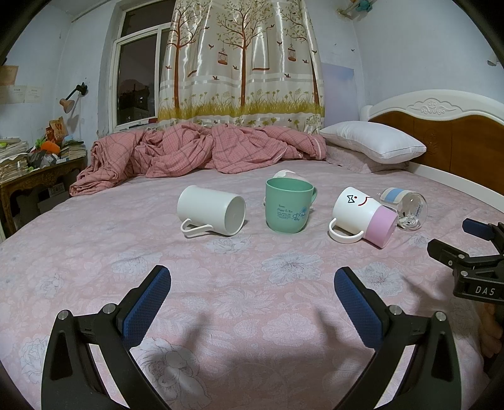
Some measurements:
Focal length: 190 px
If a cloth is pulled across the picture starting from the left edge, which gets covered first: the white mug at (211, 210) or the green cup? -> The white mug.
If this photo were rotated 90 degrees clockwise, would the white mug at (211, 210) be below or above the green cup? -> Above.
